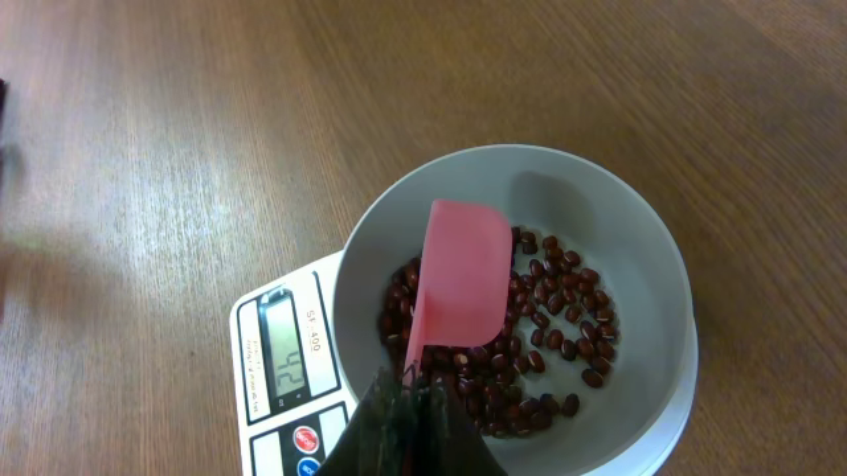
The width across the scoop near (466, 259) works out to 0.024 metres.
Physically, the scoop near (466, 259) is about 0.040 metres in length.
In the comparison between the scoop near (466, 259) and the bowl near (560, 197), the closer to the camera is the scoop.
